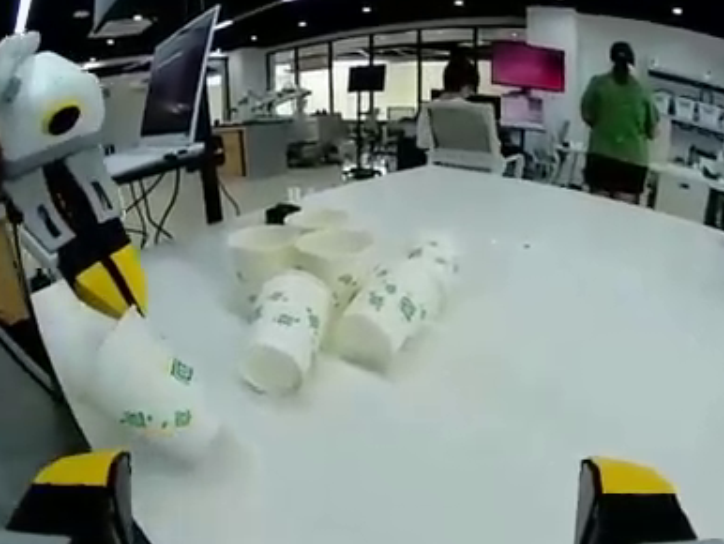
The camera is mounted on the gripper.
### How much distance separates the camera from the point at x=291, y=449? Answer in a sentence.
Seen from the camera, the point at x=291, y=449 lies at a depth of 225 millimeters.

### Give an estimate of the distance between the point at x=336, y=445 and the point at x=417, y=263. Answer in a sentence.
The actual distance between the point at x=336, y=445 and the point at x=417, y=263 is close to 179 millimeters.

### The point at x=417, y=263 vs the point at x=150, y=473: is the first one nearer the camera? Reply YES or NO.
NO

